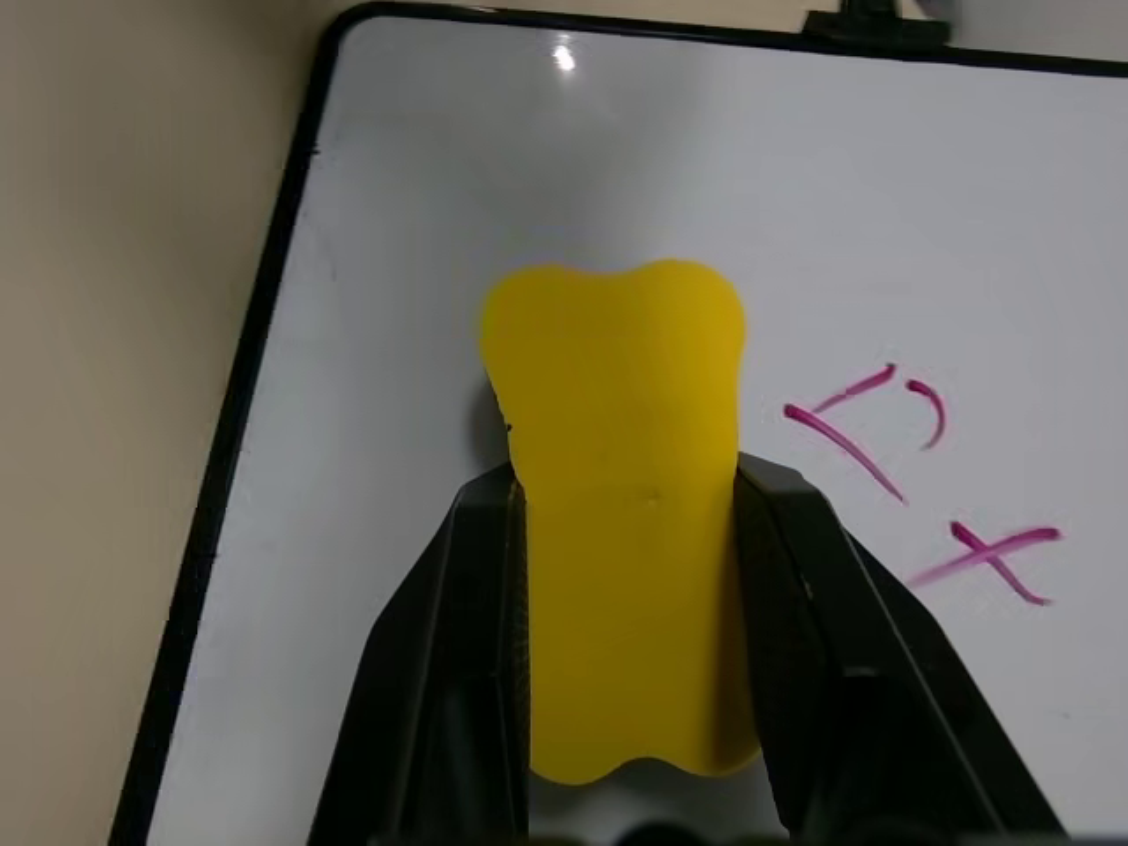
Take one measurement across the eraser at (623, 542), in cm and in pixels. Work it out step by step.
Physical size ≈ 6.2 cm
Opposite edges: (609, 273), (635, 759)
Apparent size = √((635 - 609)² + (759 - 273)²) = 487 px
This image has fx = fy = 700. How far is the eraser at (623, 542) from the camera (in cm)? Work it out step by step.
Depth = focal length · physical size / apparent size = 700 · 6.2 / 487 = 8.9 cm
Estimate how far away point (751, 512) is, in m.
0.083
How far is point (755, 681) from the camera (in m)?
0.081
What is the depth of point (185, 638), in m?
0.098
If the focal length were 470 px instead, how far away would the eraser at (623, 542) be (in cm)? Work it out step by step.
Depth = focal length · physical size / apparent size = 470 · 6.2 / 487 = 6.0 cm
